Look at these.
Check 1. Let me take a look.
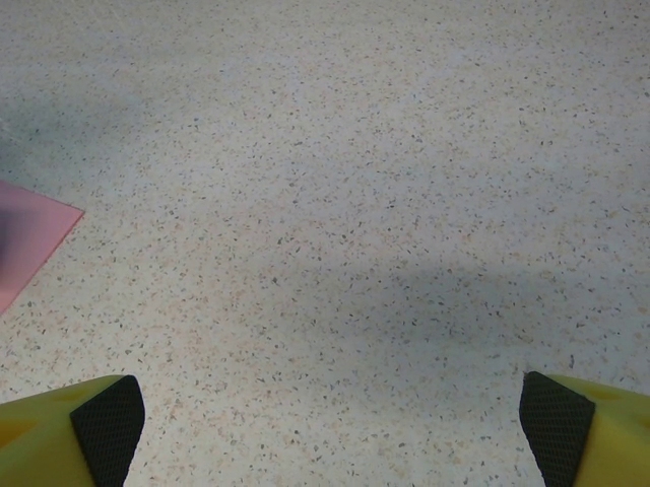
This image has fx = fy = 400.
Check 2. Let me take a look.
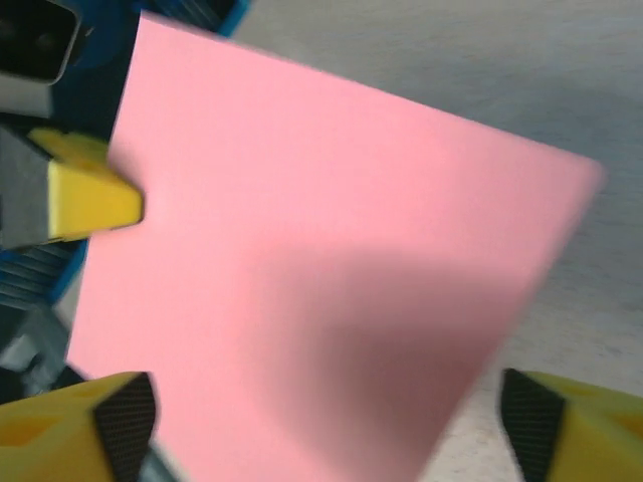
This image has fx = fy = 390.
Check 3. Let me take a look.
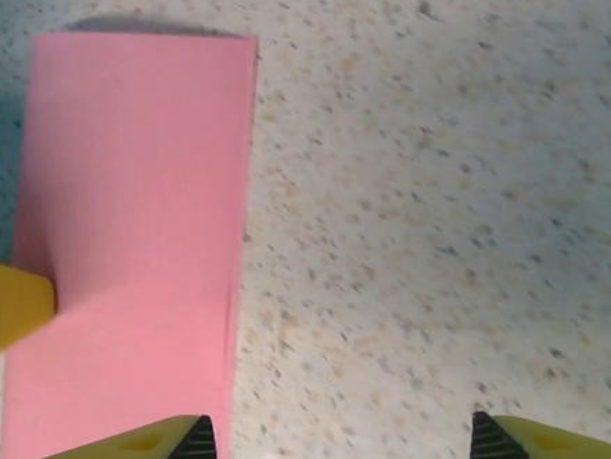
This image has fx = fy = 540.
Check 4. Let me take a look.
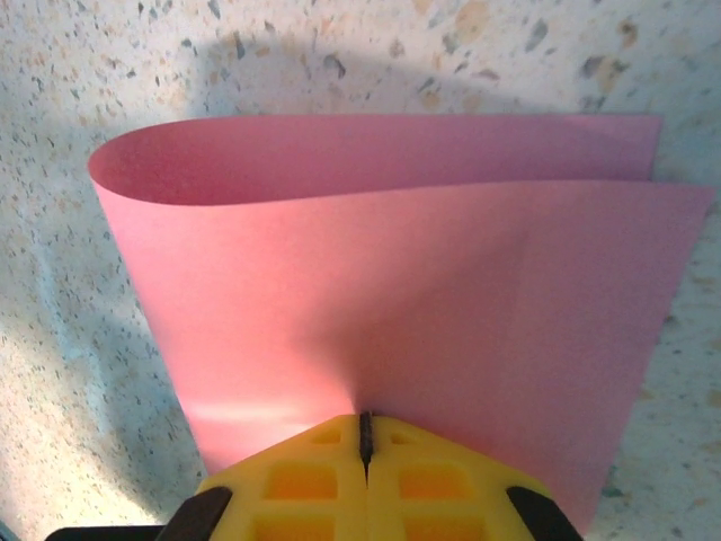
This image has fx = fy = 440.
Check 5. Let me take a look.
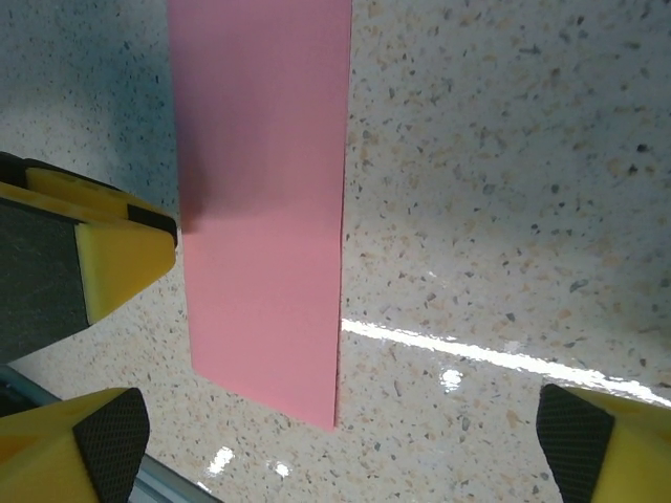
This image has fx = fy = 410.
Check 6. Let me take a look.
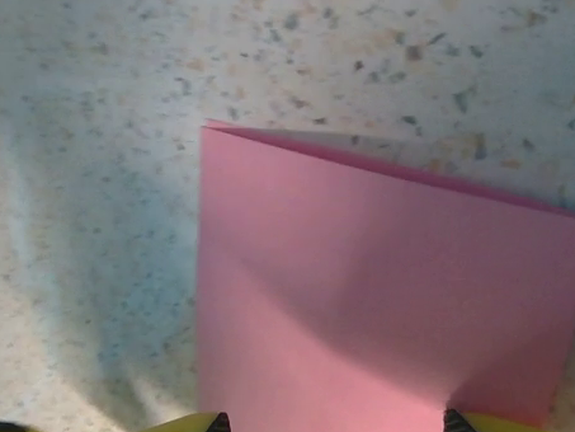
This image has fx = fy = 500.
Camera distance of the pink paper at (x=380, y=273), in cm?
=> 10.3
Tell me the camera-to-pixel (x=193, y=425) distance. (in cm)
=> 8.2
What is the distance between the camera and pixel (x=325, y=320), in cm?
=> 11.6
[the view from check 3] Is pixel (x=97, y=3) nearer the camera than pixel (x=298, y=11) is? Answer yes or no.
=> no
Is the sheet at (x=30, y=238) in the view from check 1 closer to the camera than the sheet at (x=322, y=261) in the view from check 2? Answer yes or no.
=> no
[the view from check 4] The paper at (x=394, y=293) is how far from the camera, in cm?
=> 7.6
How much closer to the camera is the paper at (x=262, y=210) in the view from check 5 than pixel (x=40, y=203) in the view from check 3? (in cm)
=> 4.4
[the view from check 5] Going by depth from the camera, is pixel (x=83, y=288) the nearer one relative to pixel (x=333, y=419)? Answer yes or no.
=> yes
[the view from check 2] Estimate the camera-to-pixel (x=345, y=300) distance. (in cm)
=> 13.8
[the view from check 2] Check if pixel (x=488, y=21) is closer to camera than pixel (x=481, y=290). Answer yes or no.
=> no
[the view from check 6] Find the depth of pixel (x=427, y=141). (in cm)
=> 9.2
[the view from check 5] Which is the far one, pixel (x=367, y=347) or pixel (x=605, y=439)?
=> pixel (x=367, y=347)
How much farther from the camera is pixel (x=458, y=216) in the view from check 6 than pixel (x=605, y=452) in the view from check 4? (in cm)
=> 2.1
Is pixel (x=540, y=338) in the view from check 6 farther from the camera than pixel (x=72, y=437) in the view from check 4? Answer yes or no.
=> no
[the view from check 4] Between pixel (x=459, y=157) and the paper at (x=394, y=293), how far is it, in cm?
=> 2.5
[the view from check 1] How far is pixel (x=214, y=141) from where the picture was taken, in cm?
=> 35.7
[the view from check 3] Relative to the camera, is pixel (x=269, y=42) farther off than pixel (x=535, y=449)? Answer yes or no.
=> yes
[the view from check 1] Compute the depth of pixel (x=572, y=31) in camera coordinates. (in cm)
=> 36.9
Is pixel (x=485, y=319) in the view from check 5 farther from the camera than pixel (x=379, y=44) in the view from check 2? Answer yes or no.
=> no
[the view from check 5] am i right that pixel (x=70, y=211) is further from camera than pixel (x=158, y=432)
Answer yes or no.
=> no
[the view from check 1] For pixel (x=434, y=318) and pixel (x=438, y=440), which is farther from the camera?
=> pixel (x=434, y=318)
